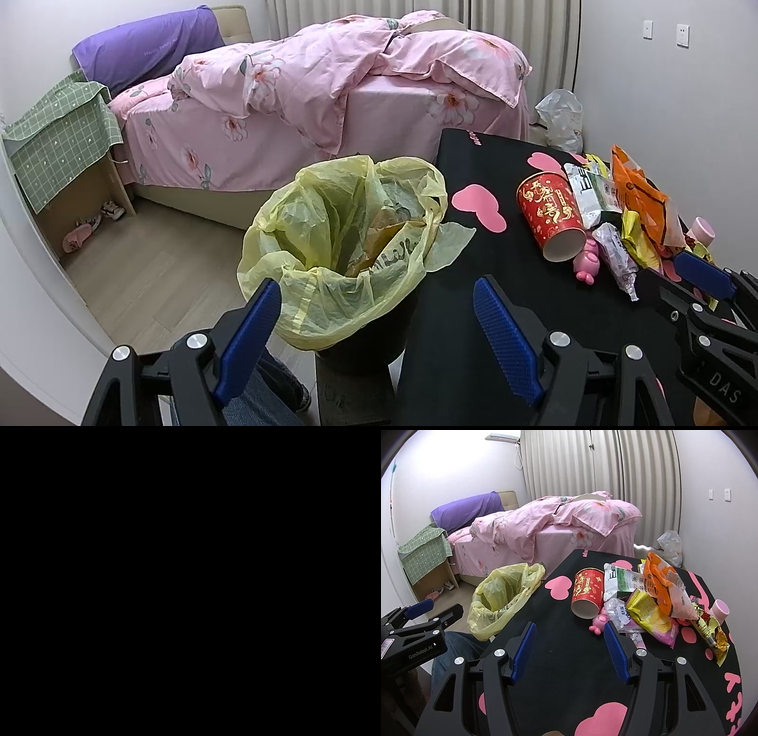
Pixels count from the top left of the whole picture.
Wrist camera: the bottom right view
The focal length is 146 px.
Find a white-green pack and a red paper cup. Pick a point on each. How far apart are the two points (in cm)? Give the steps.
White-green pack: pixel (621, 583), depth ≈ 25.8 cm
Red paper cup: pixel (587, 592), depth ≈ 24.8 cm
Gap in the image plane ≈ 6.7 cm
Depth gap = 25.8 - 24.8 = 1.0 cm
Distance = sqrt(gap in the image plane^2 + depth gap^2) = sqrt(6.7^2 + 1.0^2) = 6.8 cm
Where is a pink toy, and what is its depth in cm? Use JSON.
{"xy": [598, 622], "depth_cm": 23.3}
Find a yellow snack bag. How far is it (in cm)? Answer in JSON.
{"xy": [647, 613], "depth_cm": 22.2}
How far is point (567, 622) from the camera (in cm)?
26.1
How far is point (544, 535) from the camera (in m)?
0.632
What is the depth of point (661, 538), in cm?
150.9
